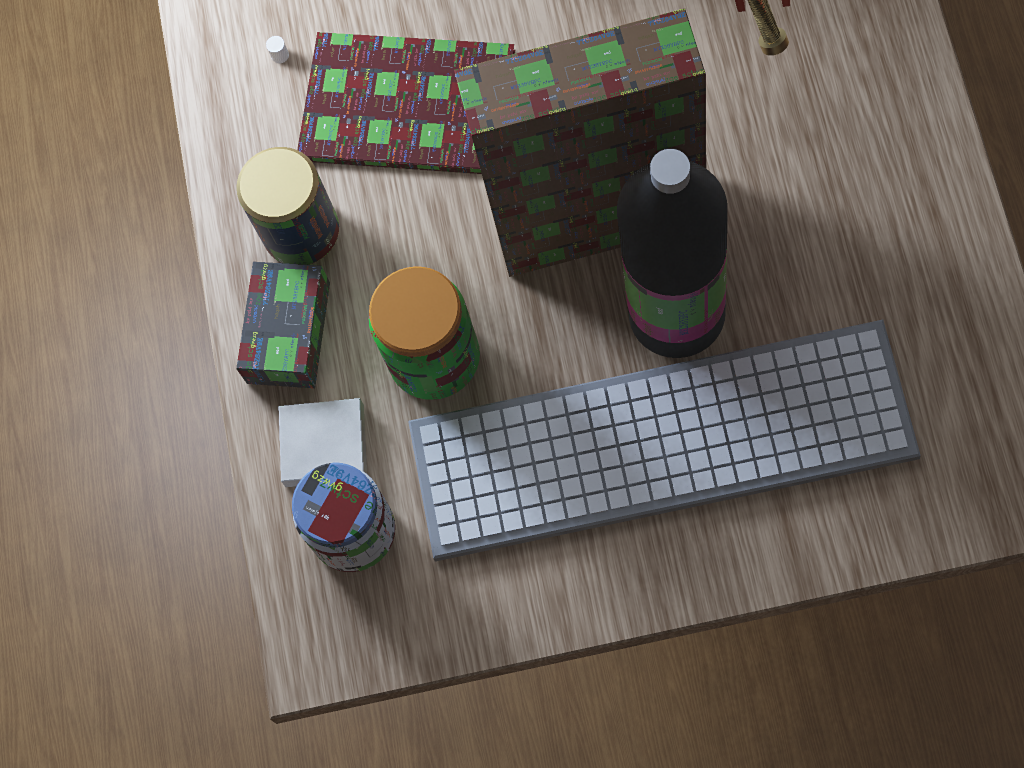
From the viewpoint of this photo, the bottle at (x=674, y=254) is 1.51 meters away.
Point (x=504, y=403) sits 1.72 meters from the camera.
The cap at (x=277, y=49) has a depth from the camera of 1.85 meters.
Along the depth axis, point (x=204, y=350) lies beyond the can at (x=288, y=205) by 0.88 meters.
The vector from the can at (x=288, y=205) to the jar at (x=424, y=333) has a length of 0.18 meters.
